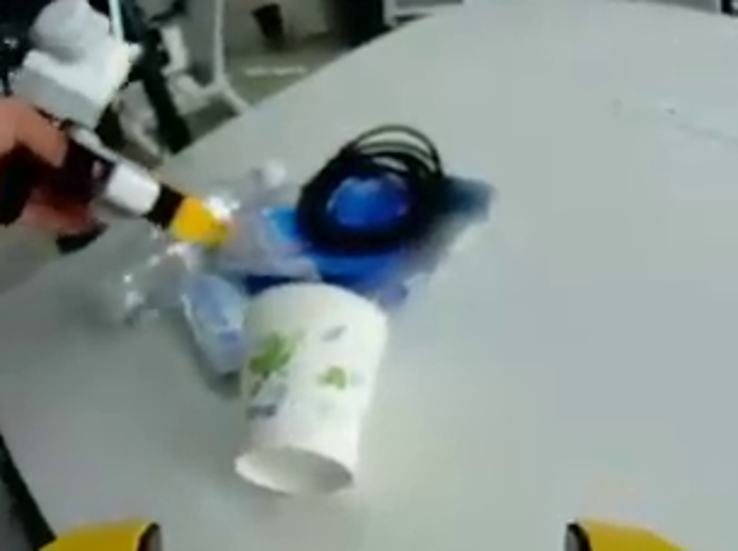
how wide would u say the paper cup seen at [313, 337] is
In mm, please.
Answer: ~56 mm
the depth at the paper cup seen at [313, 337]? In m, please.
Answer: ~0.22 m
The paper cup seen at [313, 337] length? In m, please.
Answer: ~0.10 m
